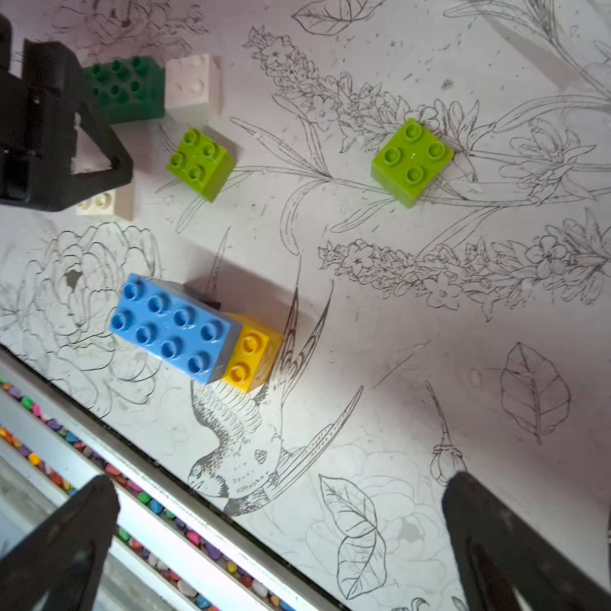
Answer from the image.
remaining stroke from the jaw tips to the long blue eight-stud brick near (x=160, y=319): 0.09 metres
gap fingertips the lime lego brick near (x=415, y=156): 0.17 metres
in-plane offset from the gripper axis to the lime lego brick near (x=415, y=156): right by 0.07 metres and up by 0.07 metres
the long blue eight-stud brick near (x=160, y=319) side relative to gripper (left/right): left
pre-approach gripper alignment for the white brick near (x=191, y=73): left by 0.06 metres and up by 0.11 metres
